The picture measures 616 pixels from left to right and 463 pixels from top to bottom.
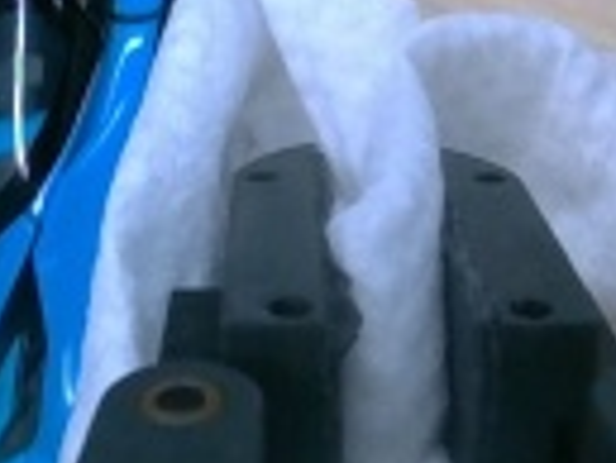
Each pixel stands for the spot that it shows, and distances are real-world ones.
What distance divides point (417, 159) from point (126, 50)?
0.116 feet

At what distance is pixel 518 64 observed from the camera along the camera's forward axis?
3.70 inches

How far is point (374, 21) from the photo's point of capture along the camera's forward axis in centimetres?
9.3

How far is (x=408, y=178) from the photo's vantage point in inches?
3.36

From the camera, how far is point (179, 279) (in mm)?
86

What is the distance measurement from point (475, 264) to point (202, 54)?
3.2cm

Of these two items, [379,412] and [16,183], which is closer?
[379,412]

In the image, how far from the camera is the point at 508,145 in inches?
3.76

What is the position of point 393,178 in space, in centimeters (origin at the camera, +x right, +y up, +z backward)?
(0.7, 0.4, -8.6)

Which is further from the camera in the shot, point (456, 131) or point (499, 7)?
point (499, 7)

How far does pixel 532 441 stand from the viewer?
0.073 meters

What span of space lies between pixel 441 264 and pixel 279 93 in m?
0.022

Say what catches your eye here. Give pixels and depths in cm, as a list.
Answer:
- white wipe [513, 150]: 9.5 cm

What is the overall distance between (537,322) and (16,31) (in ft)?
0.236

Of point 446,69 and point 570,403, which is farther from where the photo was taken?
point 446,69

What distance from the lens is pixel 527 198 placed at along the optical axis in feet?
0.282

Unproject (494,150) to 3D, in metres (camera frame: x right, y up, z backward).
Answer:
(0.017, 0.008, -0.096)

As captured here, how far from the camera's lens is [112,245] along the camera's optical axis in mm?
89
